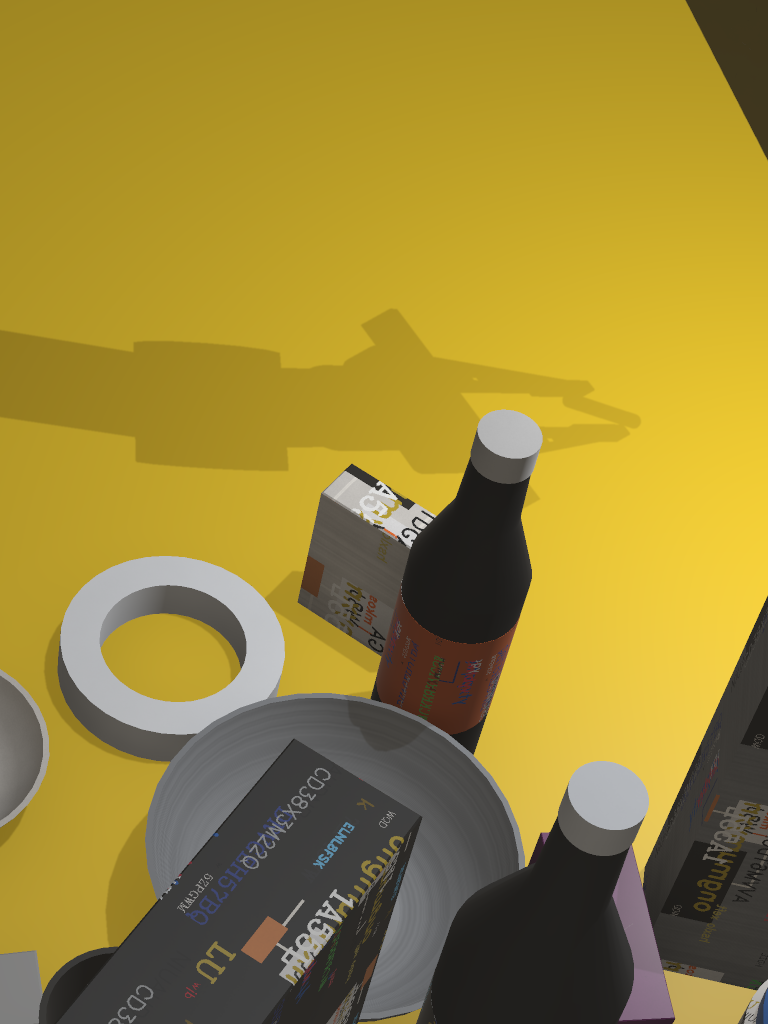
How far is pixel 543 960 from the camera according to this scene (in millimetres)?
897

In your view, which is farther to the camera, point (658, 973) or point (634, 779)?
point (658, 973)

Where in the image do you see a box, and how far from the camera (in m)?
[360,555], 1.222 m

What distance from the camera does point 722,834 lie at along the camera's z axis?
1.07 meters

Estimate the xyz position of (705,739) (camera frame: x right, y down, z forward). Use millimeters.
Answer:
(151, 107, 1110)

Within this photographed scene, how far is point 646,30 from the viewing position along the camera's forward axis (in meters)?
1.67

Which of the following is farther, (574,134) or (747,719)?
(574,134)

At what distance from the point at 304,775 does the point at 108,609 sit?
0.40 meters

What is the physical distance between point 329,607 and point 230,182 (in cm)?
35.4

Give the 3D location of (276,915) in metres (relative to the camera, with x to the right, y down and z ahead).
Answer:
(-0.037, 0.138, 0.806)

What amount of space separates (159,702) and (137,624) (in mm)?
73

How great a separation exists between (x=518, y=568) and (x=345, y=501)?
5.16 inches

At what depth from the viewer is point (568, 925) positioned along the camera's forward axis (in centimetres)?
89.0

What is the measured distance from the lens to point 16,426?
4.358 ft

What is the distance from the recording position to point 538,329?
57.12 inches

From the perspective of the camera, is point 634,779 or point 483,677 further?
point 483,677

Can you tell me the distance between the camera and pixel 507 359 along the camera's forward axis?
1429 mm

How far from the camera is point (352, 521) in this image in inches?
47.60
